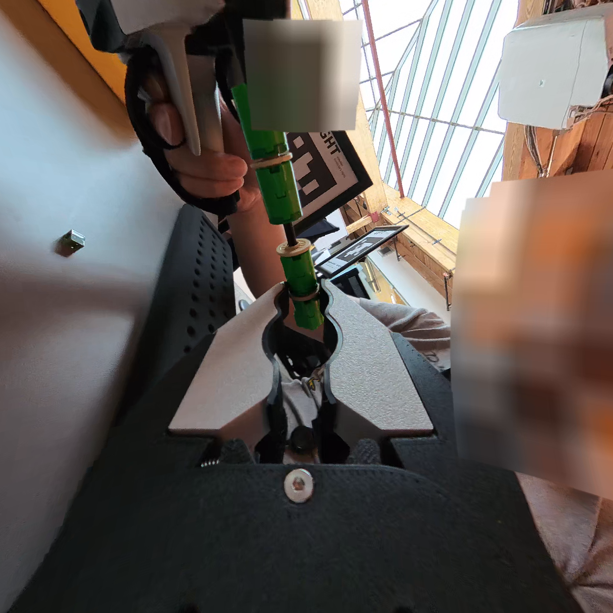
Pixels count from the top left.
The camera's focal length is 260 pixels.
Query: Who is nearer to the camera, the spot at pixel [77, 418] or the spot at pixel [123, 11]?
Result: the spot at pixel [123, 11]
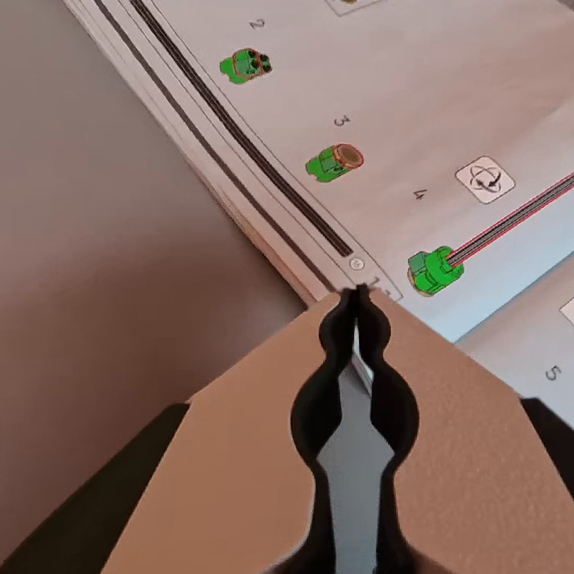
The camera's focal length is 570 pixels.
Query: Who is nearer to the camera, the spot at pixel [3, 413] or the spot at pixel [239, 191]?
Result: the spot at pixel [3, 413]
